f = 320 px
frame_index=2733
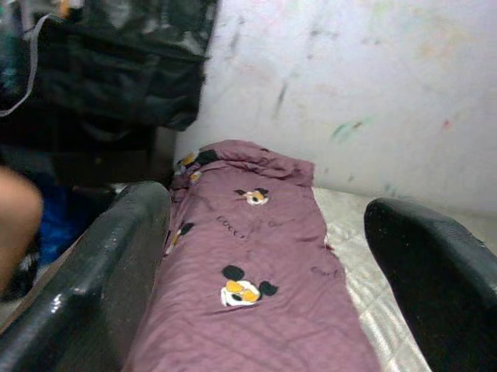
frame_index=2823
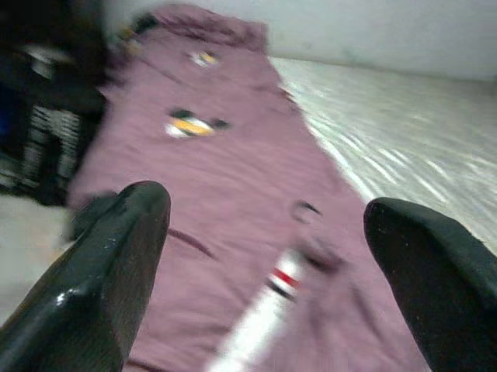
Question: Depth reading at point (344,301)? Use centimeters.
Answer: Point (344,301) sits about 28.7 centimetres away.

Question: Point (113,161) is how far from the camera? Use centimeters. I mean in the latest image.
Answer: That's 51.3 centimetres.

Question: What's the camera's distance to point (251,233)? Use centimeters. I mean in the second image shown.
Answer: I'd say 40.9 centimetres.

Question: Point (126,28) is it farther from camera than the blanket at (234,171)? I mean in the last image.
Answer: yes

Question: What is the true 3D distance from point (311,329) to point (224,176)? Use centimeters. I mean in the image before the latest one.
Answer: About 72.1 centimetres.

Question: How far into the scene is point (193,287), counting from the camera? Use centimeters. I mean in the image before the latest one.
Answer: I'd say 69.5 centimetres.

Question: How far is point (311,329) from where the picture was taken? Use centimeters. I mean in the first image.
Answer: 63.9 centimetres from the camera.

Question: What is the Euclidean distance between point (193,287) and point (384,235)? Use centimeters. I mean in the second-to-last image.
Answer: Roughly 66.1 centimetres in a straight line.

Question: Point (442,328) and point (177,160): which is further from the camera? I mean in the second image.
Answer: I think point (177,160).

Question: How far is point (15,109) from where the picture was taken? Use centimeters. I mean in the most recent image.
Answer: About 89.3 centimetres from the camera.

